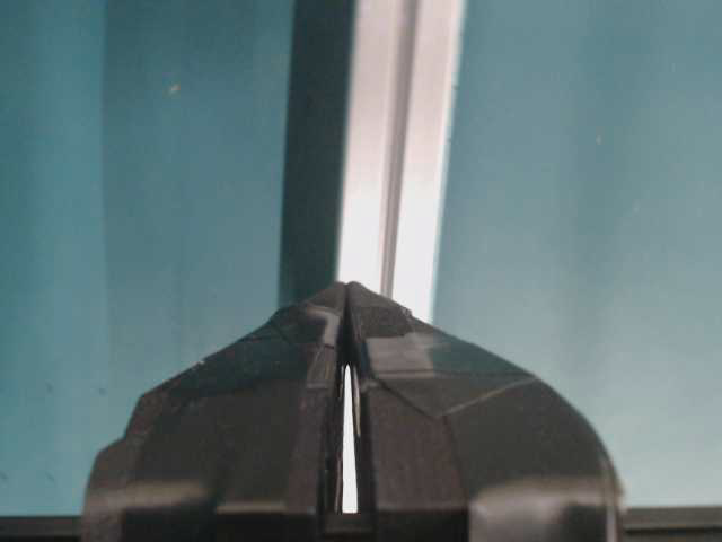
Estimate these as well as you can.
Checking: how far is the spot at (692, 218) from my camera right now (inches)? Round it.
11 inches
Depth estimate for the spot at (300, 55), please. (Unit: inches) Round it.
10 inches
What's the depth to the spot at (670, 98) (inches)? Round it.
10 inches
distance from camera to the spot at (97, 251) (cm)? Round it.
27 centimeters
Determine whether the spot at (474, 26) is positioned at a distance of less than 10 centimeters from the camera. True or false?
False
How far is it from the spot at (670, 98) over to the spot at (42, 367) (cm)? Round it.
26 centimeters
